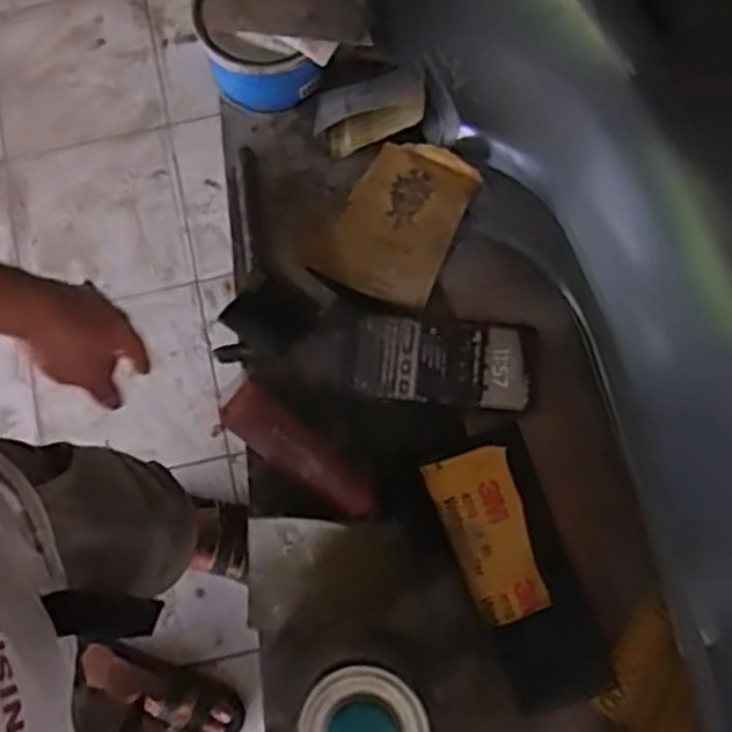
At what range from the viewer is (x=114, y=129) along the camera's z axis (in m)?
1.445

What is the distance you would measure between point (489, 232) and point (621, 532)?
0.911ft

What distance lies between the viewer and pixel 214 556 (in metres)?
1.292

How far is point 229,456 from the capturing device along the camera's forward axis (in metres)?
1.361

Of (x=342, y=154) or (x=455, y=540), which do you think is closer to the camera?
(x=455, y=540)

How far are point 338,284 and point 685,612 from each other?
1.304 ft

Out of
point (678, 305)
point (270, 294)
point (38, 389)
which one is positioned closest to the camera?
point (678, 305)

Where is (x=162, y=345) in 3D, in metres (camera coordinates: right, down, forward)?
(-0.340, -0.034, 1.384)

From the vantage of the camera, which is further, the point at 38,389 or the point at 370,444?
the point at 38,389

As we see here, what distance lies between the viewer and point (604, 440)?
73.3 cm

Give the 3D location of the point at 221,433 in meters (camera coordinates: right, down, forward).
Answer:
(-0.235, 0.109, 1.365)

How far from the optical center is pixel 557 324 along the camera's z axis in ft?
2.471

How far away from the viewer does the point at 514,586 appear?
724mm

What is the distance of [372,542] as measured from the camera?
0.744m

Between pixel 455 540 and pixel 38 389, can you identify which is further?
pixel 38 389

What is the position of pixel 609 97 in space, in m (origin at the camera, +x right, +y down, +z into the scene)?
(0.202, -0.223, 0.698)

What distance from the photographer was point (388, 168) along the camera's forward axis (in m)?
0.781

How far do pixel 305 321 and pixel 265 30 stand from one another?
264mm

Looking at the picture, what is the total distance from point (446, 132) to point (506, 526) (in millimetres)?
354

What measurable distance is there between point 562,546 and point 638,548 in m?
0.061

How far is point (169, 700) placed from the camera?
1239 millimetres

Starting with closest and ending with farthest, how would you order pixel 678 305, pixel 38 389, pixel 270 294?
pixel 678 305, pixel 270 294, pixel 38 389

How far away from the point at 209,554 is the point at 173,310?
0.401 m
